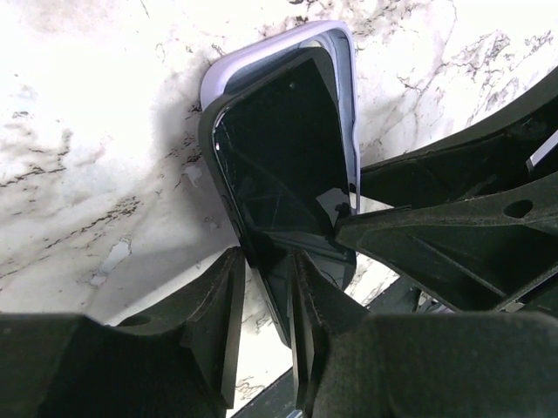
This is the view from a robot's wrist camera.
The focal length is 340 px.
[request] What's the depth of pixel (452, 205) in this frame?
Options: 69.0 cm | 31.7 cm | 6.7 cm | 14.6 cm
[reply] 14.6 cm
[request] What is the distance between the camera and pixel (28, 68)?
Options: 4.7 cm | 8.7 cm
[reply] 8.7 cm
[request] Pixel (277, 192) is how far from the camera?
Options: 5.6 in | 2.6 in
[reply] 5.6 in
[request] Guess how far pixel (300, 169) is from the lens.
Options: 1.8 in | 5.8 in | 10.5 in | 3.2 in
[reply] 5.8 in
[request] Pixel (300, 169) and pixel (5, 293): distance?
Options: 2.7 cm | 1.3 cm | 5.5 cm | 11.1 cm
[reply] 11.1 cm
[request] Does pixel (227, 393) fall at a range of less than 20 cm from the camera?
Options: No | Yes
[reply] Yes
